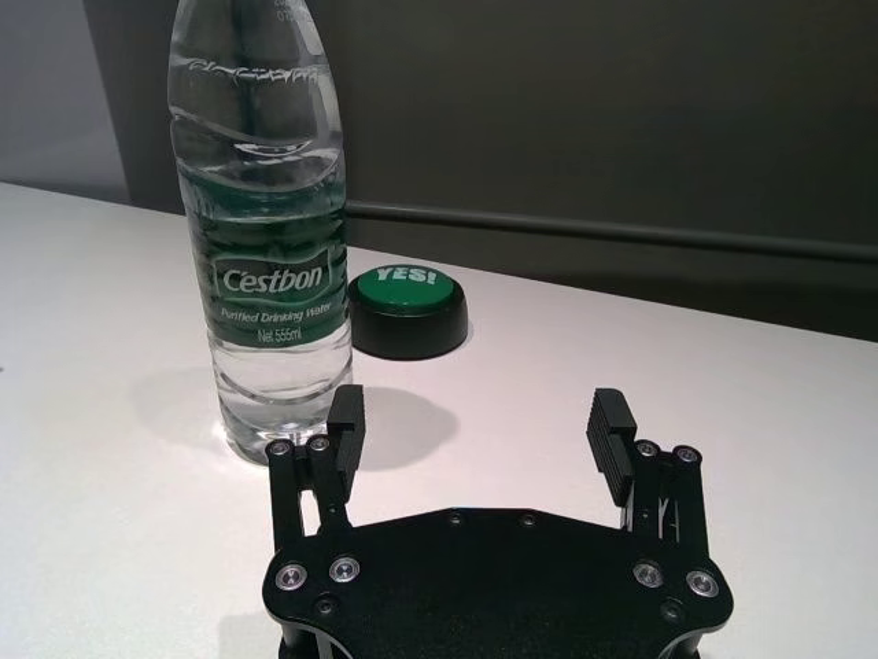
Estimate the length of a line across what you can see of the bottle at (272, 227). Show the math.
True size ≈ 5.9 cm
Edge pixels: (189, 236), (343, 220)
Apparent size = √((343 − 189)² + (236 − 220)²) = 155 px
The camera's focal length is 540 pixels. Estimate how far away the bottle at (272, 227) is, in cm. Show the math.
Depth = focal length × true size / apparent size = 540 × 5.9 / 155 = 20.6 cm
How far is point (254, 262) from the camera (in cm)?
20.5
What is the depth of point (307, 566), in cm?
10.3
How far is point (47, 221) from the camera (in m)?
0.538
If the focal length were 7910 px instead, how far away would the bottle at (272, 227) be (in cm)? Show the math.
Depth = focal length × true size / apparent size = 7910 × 5.9 / 155 = 301.1 cm
